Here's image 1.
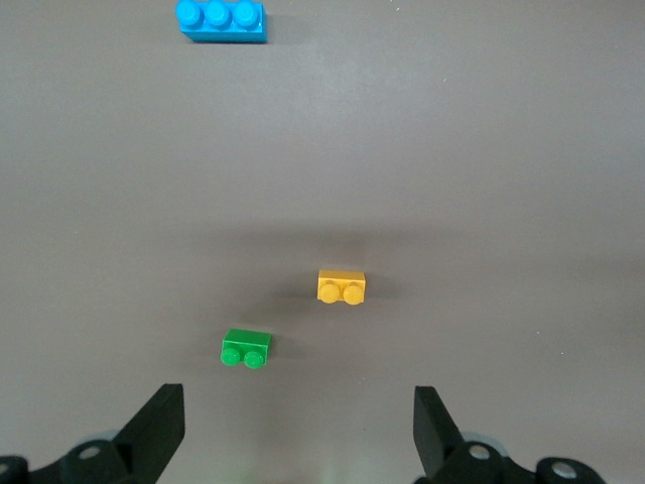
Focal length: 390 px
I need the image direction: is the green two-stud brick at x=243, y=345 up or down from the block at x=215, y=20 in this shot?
Down
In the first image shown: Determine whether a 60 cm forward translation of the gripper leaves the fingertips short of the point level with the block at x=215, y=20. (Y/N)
N
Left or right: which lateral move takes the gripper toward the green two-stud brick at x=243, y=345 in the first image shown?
Left
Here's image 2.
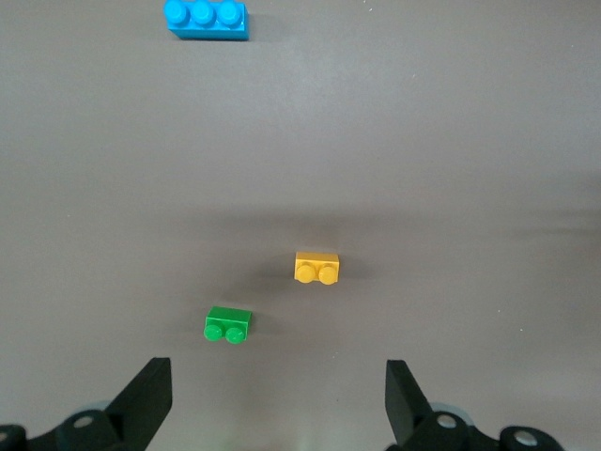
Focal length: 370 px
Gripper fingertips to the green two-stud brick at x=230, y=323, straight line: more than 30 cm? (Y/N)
Y
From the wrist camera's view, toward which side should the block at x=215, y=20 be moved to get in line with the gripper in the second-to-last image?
Right
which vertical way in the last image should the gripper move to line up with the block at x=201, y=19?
Up
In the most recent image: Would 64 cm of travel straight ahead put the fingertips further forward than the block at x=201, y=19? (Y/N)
Y
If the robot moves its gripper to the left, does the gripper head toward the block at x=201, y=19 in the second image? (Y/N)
Y
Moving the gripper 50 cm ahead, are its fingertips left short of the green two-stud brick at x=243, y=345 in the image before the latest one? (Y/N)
N
